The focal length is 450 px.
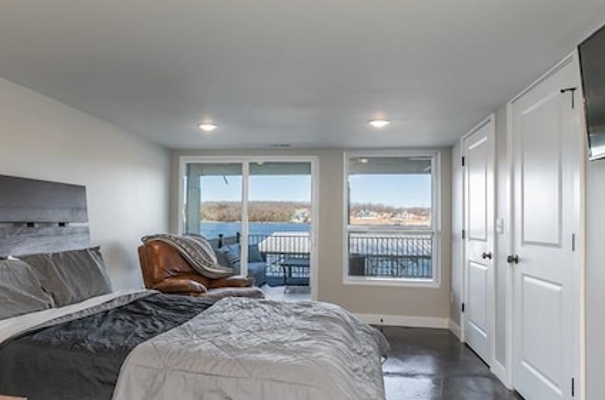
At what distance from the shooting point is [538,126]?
3153mm

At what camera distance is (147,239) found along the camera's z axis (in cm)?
419

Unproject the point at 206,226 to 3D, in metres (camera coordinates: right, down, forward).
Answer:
(-1.28, 0.35, 5.81)

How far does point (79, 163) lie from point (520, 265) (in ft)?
11.5

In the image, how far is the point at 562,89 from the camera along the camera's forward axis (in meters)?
2.80

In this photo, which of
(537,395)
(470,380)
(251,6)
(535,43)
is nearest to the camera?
(251,6)

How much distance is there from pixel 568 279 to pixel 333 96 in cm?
189

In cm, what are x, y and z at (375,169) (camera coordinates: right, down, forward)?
(90, -37, 586)

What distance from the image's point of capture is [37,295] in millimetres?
2384

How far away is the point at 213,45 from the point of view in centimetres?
242

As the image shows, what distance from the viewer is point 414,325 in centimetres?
555

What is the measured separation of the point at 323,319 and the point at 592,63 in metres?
1.76

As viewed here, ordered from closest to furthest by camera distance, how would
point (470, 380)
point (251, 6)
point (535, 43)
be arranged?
point (251, 6), point (535, 43), point (470, 380)

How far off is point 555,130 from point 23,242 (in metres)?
3.41

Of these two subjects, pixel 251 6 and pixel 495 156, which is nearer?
pixel 251 6

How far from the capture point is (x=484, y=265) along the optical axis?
13.9 ft

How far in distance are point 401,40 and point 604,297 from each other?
1.61 m

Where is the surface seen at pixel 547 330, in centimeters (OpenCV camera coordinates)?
(151, 82, 295)

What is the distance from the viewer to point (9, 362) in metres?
1.78

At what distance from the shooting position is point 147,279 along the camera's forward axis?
13.2 ft

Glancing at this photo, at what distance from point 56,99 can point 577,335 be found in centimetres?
374

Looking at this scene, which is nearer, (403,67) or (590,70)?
(590,70)

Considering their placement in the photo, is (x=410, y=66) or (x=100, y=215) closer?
(x=410, y=66)
